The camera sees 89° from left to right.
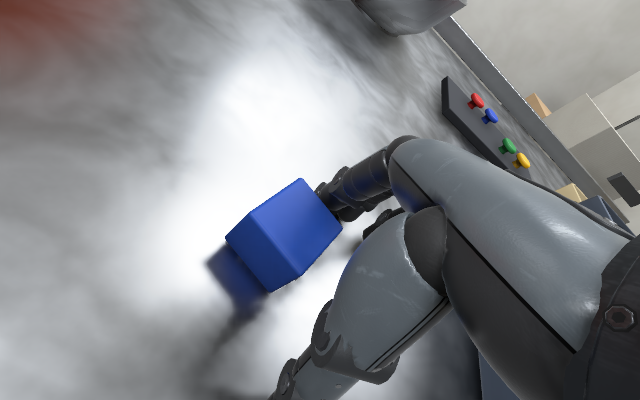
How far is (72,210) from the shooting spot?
0.427 ft

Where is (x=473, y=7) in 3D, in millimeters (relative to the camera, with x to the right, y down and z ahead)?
(1357, -1702, 2866)

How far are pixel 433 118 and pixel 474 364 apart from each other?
1.048 ft

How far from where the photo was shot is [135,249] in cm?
13.8

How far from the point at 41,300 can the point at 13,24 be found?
5.21 inches

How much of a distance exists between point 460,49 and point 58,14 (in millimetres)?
781

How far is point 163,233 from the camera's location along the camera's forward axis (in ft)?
0.486

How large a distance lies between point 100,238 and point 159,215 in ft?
0.084

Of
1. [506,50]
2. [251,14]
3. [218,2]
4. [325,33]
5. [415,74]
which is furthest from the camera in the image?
[506,50]

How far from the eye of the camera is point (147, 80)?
7.23 inches

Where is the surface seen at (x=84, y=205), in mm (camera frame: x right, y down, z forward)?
(-97, 2, 134)

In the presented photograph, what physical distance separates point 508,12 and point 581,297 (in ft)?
11.817

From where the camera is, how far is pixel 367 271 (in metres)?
0.090

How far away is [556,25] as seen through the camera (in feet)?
9.180

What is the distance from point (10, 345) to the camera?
102 millimetres

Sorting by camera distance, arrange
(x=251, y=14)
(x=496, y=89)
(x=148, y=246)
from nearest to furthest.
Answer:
(x=148, y=246) < (x=251, y=14) < (x=496, y=89)

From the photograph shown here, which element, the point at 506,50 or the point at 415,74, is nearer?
the point at 415,74

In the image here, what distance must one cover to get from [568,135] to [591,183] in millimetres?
726

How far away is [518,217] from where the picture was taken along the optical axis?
6.7 cm

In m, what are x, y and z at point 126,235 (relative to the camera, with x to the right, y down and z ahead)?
(-0.082, 0.015, 0.138)

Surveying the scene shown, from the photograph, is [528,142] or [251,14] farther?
[528,142]

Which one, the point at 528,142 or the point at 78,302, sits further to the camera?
the point at 528,142

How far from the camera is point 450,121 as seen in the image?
0.472 meters
